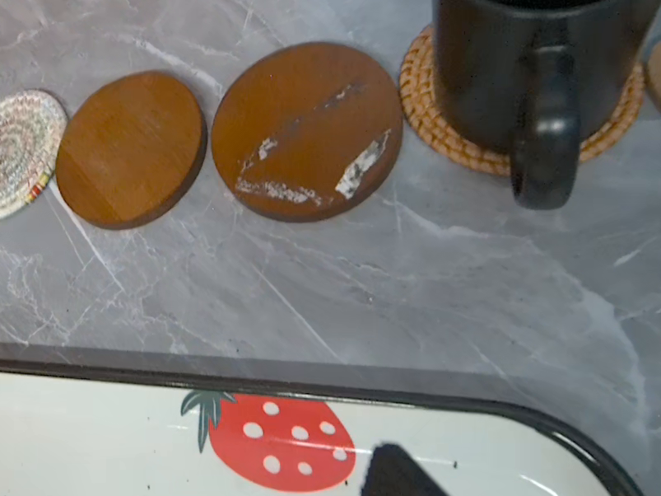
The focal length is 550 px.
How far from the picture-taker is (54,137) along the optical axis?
360 mm

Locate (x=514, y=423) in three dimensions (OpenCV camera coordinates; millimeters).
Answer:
(64, 60, 258)

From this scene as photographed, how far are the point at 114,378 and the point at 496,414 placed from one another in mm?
174

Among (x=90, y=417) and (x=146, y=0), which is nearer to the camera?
(x=90, y=417)

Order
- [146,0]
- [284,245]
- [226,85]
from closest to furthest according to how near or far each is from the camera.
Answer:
1. [284,245]
2. [226,85]
3. [146,0]

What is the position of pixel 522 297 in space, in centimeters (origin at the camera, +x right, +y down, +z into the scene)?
(7.9, 1.8, 29.2)

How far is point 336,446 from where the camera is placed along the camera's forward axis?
0.899 feet

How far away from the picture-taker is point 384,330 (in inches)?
11.57

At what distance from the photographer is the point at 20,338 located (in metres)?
0.318

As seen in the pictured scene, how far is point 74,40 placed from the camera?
40.2 centimetres

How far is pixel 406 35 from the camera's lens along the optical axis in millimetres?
351

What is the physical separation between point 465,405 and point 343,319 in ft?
0.206

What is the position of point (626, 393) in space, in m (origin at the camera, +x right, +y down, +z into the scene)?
(0.108, 0.049, 0.274)

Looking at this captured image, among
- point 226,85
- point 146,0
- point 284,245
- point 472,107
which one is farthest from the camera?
point 146,0

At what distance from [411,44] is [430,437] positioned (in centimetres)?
20.0

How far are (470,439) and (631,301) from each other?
3.43 inches

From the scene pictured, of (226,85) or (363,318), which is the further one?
(226,85)

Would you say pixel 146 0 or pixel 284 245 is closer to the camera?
pixel 284 245

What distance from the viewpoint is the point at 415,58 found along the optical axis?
1.113 ft

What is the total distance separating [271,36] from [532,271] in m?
0.201

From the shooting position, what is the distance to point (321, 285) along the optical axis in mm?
305

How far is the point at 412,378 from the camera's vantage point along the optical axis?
0.285 meters

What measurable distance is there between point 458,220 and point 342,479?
127mm
